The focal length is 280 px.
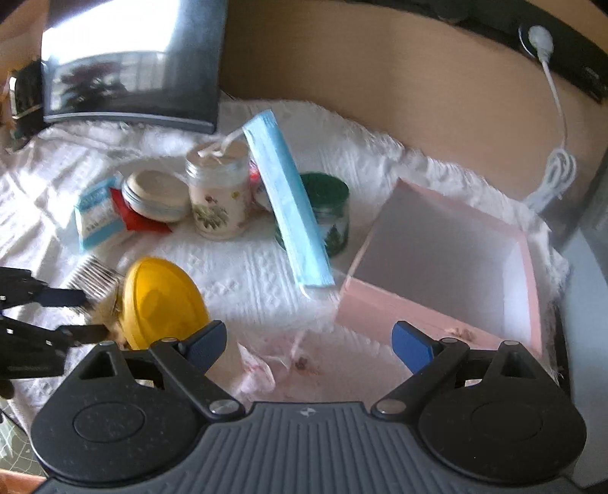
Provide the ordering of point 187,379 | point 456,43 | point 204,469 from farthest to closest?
point 456,43 > point 187,379 > point 204,469

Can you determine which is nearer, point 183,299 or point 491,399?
point 491,399

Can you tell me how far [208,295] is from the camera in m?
0.25

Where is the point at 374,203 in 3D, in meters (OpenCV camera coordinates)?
(0.090, -0.071, 0.394)

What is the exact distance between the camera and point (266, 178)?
0.852 ft

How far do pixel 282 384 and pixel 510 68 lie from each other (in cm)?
46.2

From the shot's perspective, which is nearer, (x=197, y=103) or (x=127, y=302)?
(x=127, y=302)

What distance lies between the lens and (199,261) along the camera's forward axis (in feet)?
0.93

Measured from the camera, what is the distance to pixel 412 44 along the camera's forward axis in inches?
11.73

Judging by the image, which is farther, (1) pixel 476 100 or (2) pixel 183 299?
(1) pixel 476 100

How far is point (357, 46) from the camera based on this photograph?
0.33 meters

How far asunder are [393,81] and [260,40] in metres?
0.23

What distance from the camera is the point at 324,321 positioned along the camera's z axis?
0.805ft

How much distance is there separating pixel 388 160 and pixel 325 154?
94 millimetres

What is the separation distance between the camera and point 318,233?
0.25m

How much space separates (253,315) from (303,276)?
6.3 centimetres

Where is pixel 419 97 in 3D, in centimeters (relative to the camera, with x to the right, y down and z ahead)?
(15.6, -22.5, 34.3)

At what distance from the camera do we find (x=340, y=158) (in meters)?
0.40

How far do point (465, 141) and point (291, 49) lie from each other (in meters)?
0.31

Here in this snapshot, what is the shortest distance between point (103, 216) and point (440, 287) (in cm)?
40.6

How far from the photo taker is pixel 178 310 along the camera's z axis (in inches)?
6.83

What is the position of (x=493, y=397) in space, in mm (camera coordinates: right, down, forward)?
(43, 35, 51)

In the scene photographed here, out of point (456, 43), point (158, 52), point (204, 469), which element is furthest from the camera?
point (158, 52)
